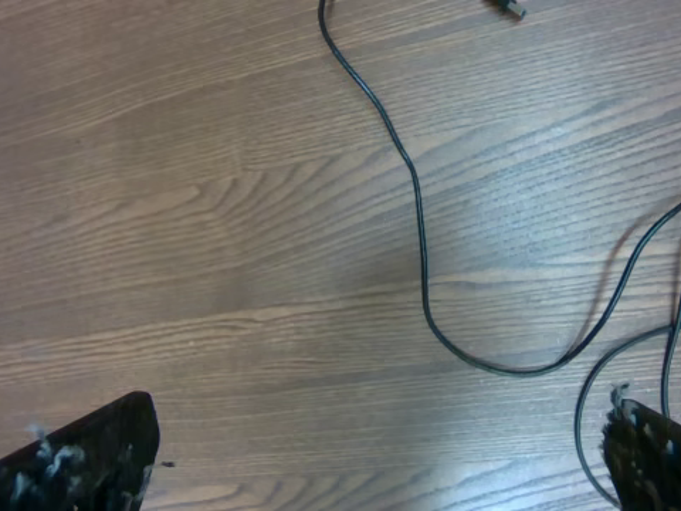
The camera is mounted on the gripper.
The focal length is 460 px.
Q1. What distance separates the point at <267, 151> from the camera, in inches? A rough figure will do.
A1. about 17 in

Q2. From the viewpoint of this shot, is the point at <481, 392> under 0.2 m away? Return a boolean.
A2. false

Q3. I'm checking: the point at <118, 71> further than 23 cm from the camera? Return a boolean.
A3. true

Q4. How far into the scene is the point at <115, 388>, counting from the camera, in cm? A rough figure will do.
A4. about 48 cm

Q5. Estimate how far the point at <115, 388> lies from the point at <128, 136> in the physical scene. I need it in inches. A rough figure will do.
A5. about 10 in

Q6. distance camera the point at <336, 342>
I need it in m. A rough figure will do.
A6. about 0.42 m

